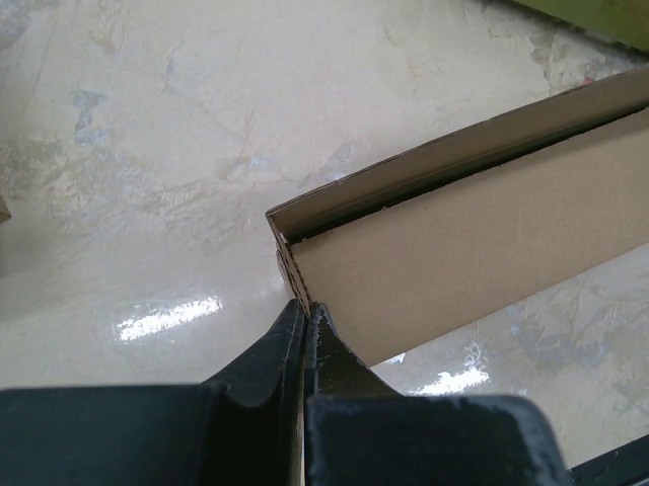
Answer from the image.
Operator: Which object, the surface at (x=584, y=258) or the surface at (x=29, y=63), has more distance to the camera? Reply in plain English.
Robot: Depth comparison of the surface at (x=584, y=258) and the surface at (x=29, y=63): the farther is the surface at (x=29, y=63).
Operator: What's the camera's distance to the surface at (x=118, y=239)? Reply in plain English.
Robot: The surface at (x=118, y=239) has a depth from the camera of 13.6 inches.
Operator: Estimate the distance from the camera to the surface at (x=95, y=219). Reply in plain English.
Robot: In this image, the depth of the surface at (x=95, y=219) is roughly 13.6 inches.
